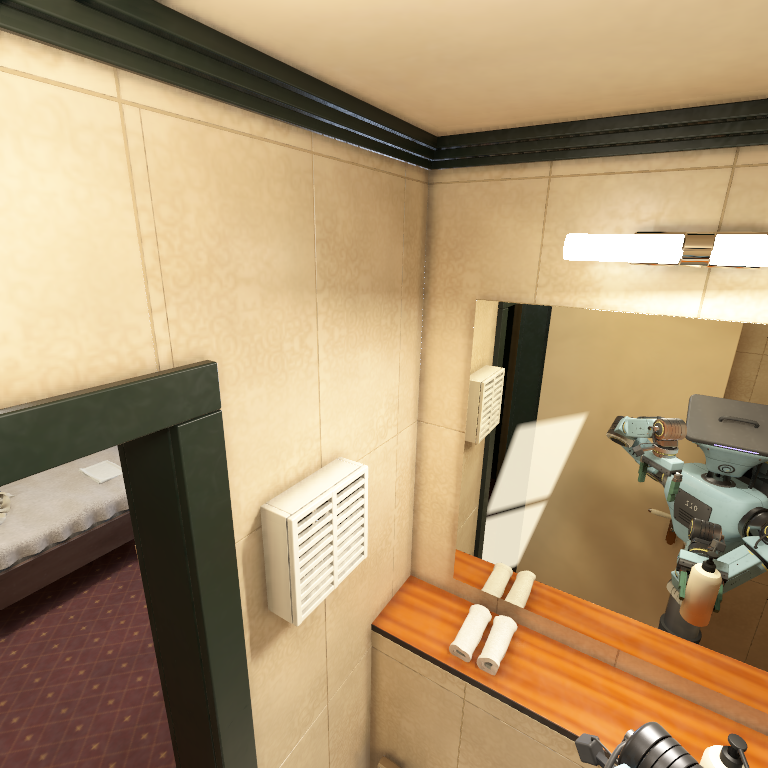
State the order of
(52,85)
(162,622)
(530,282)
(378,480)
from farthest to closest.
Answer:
(378,480) → (530,282) → (162,622) → (52,85)

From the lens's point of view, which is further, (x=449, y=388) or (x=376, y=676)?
(x=376, y=676)

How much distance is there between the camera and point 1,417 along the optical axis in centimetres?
39.8

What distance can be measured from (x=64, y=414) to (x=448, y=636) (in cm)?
107.6

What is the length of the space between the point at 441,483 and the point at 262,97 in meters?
0.972

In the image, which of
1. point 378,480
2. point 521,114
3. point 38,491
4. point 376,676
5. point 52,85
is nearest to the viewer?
point 52,85

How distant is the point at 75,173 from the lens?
16.97 inches

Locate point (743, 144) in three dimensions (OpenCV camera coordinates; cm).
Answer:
(59.0, -39.3, 71.9)

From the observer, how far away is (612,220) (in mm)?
852

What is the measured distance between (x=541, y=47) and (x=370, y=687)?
1.492 metres

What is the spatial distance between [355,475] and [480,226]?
2.017 ft

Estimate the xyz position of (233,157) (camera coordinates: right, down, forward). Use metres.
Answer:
(-0.198, -0.298, 0.577)

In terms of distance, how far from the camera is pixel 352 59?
56.5cm

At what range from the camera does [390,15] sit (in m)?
0.455

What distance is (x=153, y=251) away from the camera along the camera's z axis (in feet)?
1.672

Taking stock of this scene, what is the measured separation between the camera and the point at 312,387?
31.47 inches

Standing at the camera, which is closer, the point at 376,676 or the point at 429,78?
the point at 429,78

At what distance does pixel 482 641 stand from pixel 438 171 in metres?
1.177

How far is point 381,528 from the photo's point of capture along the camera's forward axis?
3.742ft

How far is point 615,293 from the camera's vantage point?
2.886ft

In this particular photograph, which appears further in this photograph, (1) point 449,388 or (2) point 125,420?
(1) point 449,388

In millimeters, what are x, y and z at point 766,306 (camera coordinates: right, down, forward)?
(666, -135, 762)

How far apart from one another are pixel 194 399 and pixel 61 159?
0.933 feet
